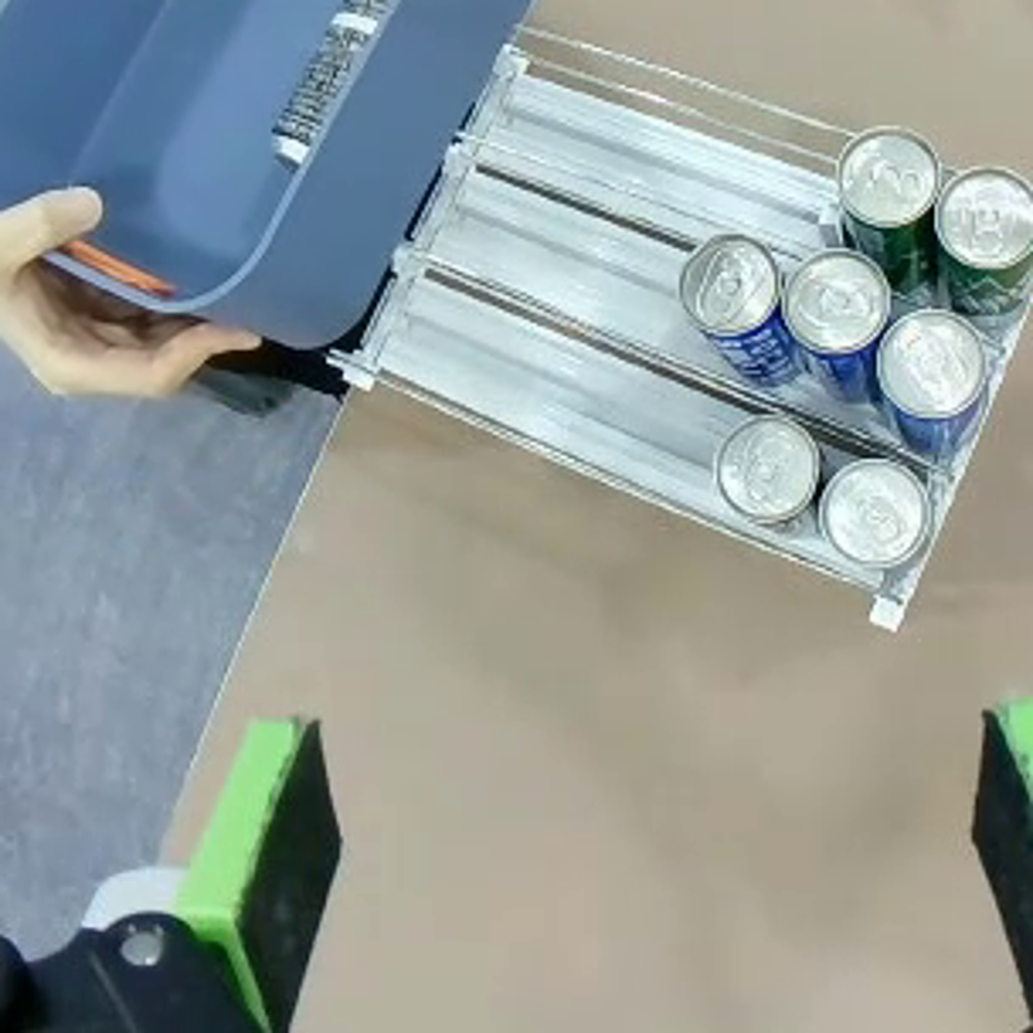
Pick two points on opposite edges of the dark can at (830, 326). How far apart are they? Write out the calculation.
Physical size: about 4.4 cm
Endpoints: (790, 326), (885, 326)
Apparent size = 885 - 790 = 95 px
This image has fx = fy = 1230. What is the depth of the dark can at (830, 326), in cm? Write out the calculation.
Depth = focal length * physical size / apparent size = 1230 * 4.4 / 95 = 57.0 cm
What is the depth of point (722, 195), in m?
0.743
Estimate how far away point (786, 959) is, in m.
0.641
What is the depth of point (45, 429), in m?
1.896
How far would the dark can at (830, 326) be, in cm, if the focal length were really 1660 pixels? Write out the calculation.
Depth = focal length * physical size / apparent size = 1660 * 4.4 / 95 = 76.9 cm
